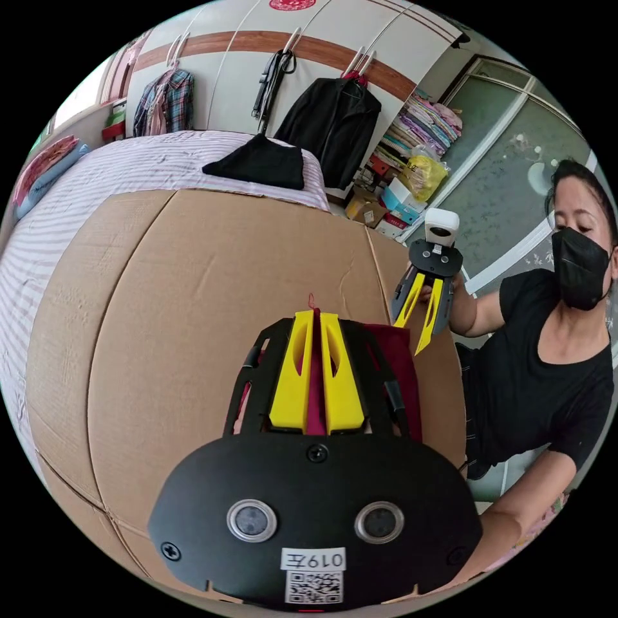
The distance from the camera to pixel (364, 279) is 45 cm.
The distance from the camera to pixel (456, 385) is 44 cm.
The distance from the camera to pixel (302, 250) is 43 cm.
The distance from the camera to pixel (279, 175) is 61 cm.
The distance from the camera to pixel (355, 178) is 195 cm.
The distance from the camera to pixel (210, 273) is 33 cm.
